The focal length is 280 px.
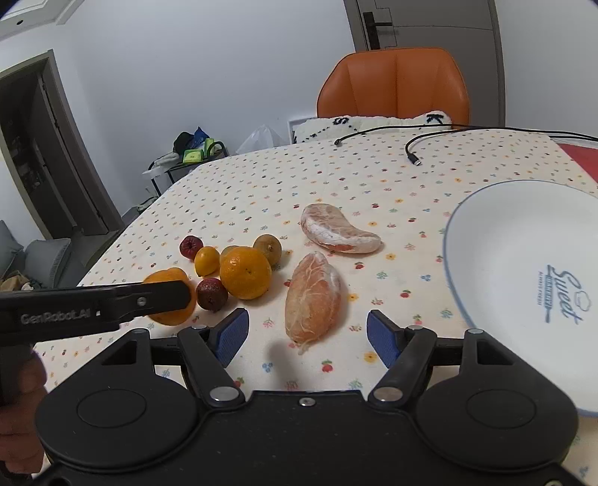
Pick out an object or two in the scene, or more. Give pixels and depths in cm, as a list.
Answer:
- dark red fruit [211, 294]: 20.0 cm
- empty white plate [496, 239]: 17.7 cm

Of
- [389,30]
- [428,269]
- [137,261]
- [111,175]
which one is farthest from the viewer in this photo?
[111,175]

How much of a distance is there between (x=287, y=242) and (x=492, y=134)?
1.312ft

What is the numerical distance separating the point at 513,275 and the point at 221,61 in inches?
74.50

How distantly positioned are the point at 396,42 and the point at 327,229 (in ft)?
5.067

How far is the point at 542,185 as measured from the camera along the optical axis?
17.6 cm

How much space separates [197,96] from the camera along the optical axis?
1.617 m

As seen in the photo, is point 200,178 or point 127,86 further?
point 127,86

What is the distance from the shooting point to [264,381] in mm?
154

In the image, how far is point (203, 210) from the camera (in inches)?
14.40

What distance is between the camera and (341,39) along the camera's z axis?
1.251 meters

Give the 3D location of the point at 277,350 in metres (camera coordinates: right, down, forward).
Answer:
(-0.020, 0.066, 0.171)

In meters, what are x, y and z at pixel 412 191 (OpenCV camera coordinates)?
(0.112, -0.059, 0.280)

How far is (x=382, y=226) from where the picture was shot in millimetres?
246

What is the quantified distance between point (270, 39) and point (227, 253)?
1.653 meters

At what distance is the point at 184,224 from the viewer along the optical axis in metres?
0.347

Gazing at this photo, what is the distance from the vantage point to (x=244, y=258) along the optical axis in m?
0.198

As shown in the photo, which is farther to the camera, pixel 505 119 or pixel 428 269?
pixel 505 119
